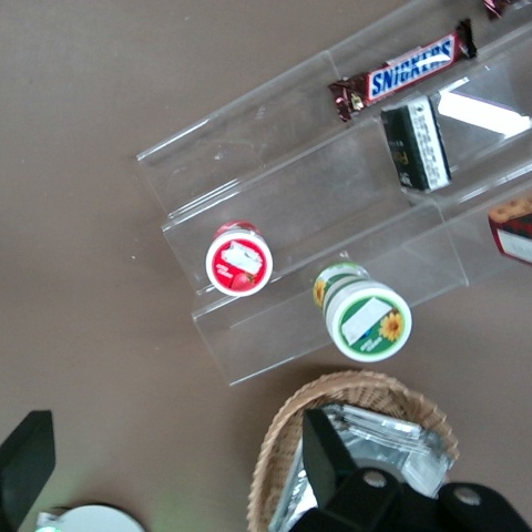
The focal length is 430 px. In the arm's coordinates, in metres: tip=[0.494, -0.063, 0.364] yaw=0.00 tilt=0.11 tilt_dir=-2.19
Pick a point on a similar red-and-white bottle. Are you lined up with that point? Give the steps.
Similar red-and-white bottle: at (237, 261)
Where the gripper would land: (212, 277)
Error right in the picture ≈ 0.020 m
Error up in the picture ≈ 0.013 m
Picture right, in the arm's axes = (cos(yaw), sin(yaw)) = (cos(0.00), sin(0.00)) = (1.000, 0.000)
Picture up, in the arm's axes = (-sin(yaw), cos(yaw)) = (0.000, 1.000)
Move = error right × picture right + error up × picture up = 0.020 × (1.000, 0.000) + 0.013 × (0.000, 1.000) = (0.020, 0.013) m
New position = tip + move = (0.494, -0.063) + (0.020, 0.013) = (0.514, -0.050) m
Distance to move = √(0.020² + 0.013²) = 0.024 m
Lined up (within 0.02 m)? 0.024 ≥ 0.02, so no
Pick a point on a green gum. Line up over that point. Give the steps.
Green gum: at (367, 319)
Where the gripper would land: (212, 277)
Error right in the picture ≈ 0.109 m
Error up in the picture ≈ -0.016 m
Picture right, in the arm's axes = (cos(yaw), sin(yaw)) = (cos(0.00), sin(0.00)) = (1.000, 0.000)
Picture up, in the arm's axes = (-sin(yaw), cos(yaw)) = (0.000, 1.000)
Move = error right × picture right + error up × picture up = 0.109 × (1.000, 0.000) + (-0.016) × (0.000, 1.000) = (0.109, -0.016) m
New position = tip + move = (0.494, -0.063) + (0.109, -0.016) = (0.603, -0.079) m
Distance to move = √(0.109² + (-0.016)²) = 0.110 m
Already lined up (within 0.02 m)? 0.110 ≥ 0.02, so no
